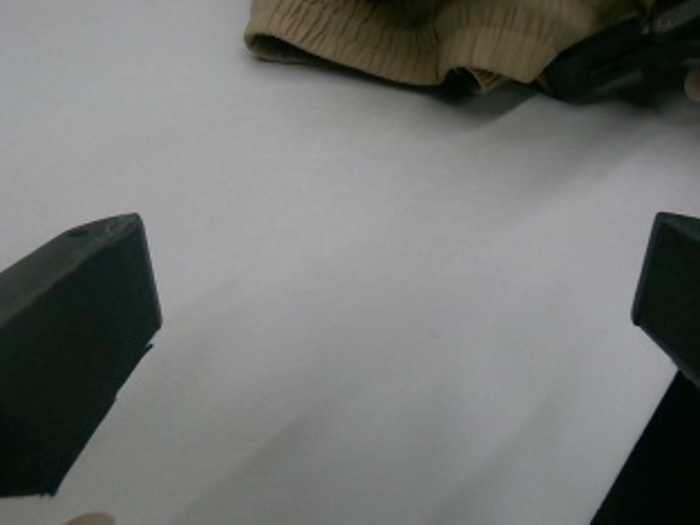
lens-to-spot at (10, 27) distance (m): 0.235
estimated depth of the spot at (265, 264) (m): 0.156
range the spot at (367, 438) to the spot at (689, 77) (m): 0.227
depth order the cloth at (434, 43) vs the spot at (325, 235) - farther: cloth at (434, 43)
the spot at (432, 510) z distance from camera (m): 0.113
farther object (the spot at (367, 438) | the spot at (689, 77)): spot at (689, 77)
